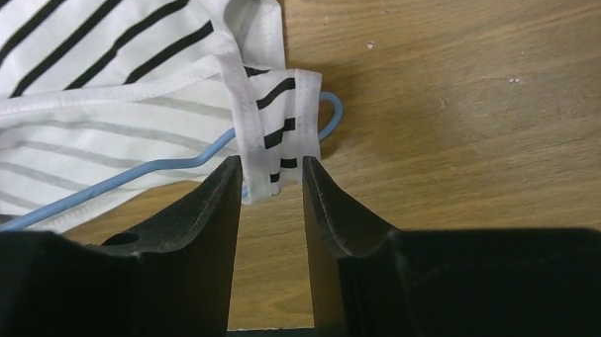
- Tell me the sideways offset of the cloth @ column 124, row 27 relative to the end effector.
- 77 millimeters left or so.
- How far to go forward till I'm level with the cloth?
- 84 millimeters along the approach axis.
